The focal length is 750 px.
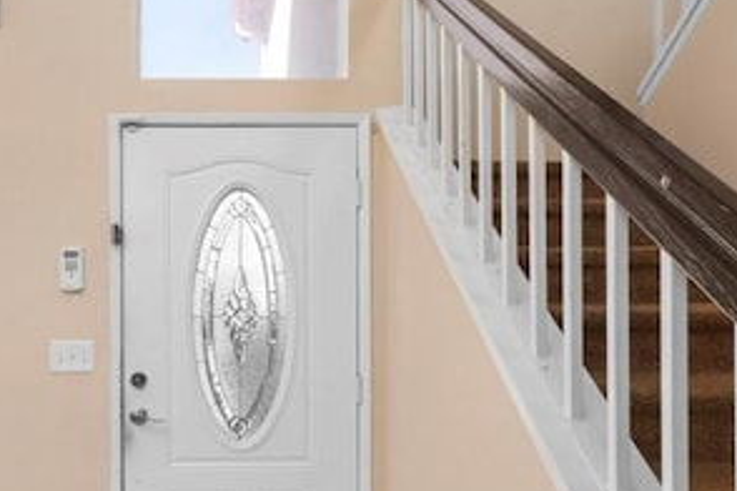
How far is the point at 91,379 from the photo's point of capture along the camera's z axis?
2.62 meters

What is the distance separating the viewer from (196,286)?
2737 mm

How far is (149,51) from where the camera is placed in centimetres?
304

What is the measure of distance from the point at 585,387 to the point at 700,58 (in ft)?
6.60

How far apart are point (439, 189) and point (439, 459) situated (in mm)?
781

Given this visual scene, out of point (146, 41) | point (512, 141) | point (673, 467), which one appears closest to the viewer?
point (673, 467)

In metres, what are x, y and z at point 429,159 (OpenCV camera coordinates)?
(0.17, -0.26, 2.43)

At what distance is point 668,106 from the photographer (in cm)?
327

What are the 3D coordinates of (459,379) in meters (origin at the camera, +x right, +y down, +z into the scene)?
(0.22, 0.35, 1.95)

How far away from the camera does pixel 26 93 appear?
2.65 metres

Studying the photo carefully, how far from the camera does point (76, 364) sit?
2610 millimetres

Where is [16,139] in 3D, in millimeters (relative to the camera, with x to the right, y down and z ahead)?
(-1311, -399, 2624)

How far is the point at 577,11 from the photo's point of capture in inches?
153

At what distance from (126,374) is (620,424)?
1.85m

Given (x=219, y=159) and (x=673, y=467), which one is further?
(x=219, y=159)

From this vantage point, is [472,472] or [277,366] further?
[277,366]

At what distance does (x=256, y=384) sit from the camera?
2.74 meters

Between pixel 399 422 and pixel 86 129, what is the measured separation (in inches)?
61.2

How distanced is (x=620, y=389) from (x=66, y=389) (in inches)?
78.2

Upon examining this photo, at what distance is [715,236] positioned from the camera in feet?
3.64

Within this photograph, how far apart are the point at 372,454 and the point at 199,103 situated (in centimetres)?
146

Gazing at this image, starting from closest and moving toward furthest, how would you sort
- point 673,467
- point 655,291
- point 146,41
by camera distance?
1. point 673,467
2. point 655,291
3. point 146,41

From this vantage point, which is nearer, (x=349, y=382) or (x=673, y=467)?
(x=673, y=467)
